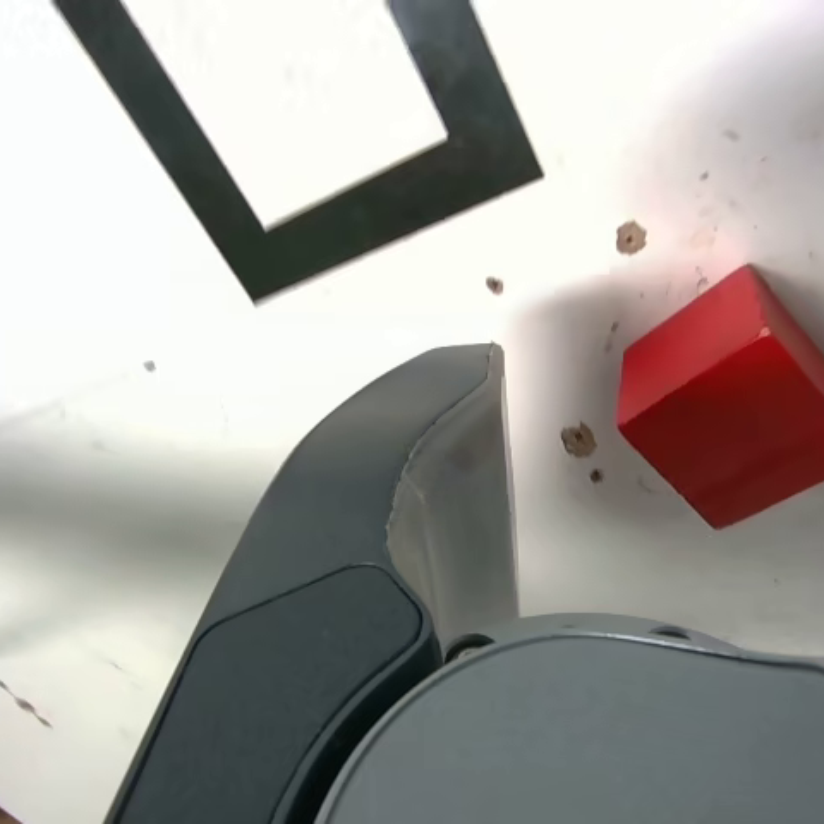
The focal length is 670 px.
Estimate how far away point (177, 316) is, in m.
0.214
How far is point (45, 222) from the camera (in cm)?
20.4
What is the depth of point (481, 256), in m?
0.182
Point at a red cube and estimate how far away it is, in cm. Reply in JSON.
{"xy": [739, 397], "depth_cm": 14.5}
